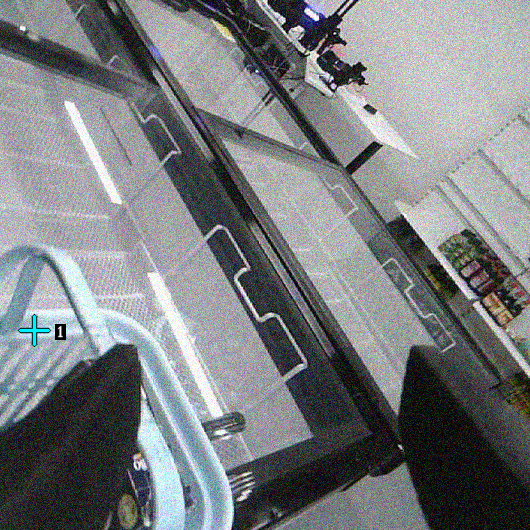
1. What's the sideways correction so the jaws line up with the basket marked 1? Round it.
0.16m to the left
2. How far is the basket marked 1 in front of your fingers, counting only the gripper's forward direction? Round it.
0.23m
